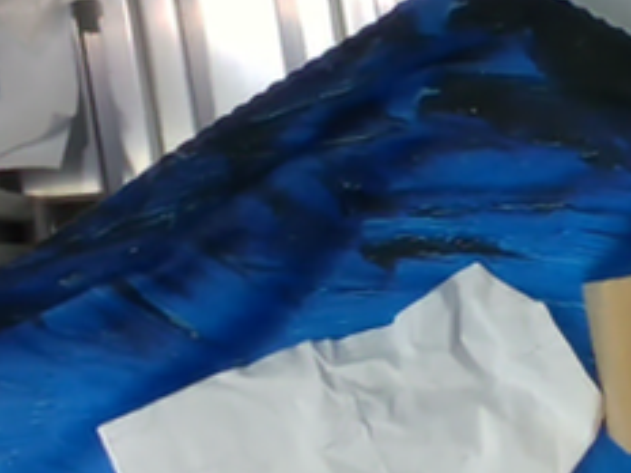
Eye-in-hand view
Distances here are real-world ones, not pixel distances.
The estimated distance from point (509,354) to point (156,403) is 13.5 centimeters.
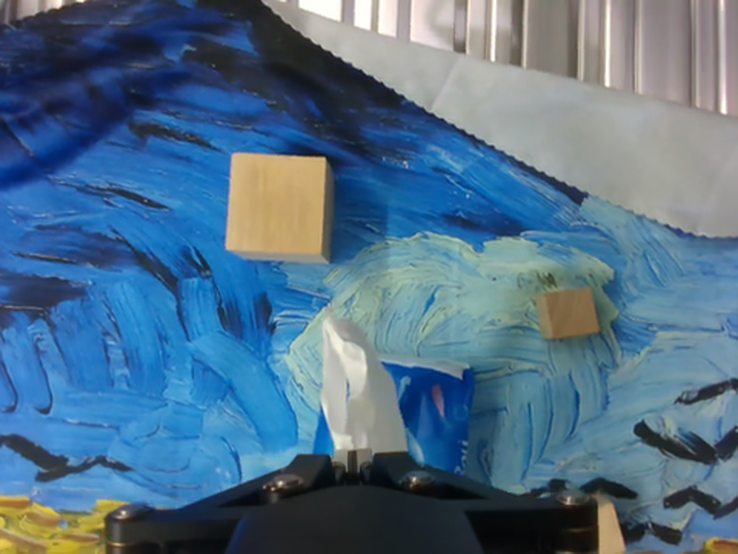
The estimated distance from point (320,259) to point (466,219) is 10.6 centimeters.
